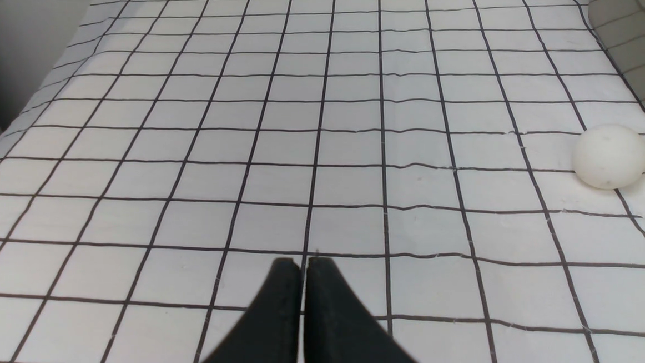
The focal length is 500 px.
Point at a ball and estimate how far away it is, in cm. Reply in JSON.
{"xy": [608, 157], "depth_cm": 29.3}
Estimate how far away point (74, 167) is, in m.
0.343
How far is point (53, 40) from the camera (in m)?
0.606
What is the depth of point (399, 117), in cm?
36.5
